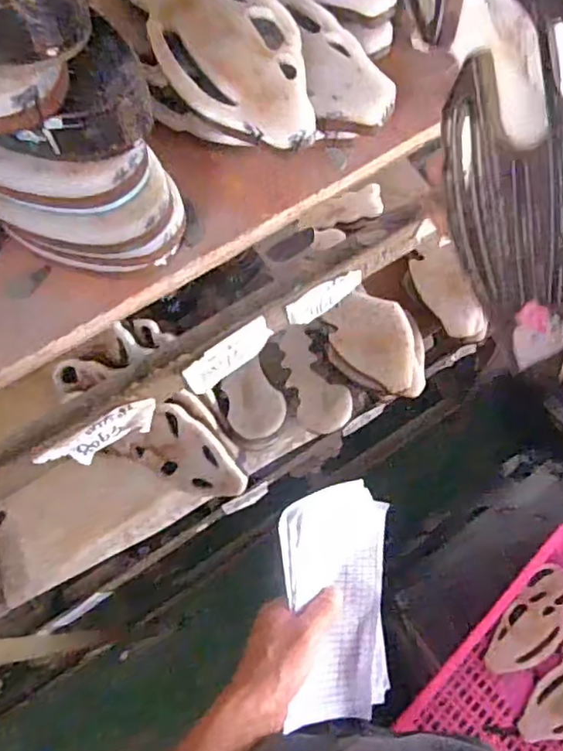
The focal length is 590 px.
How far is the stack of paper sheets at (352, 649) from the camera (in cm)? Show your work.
Edge pixels: (333, 485), (341, 718)
Actual span ≈ 21.8 cm
Apparent span = √((341 - 333)² + (718 - 485)²) = 233 px
Distance from the camera = focal length · actual span / apparent span = 590 · 21.8 / 233 = 55.2 cm
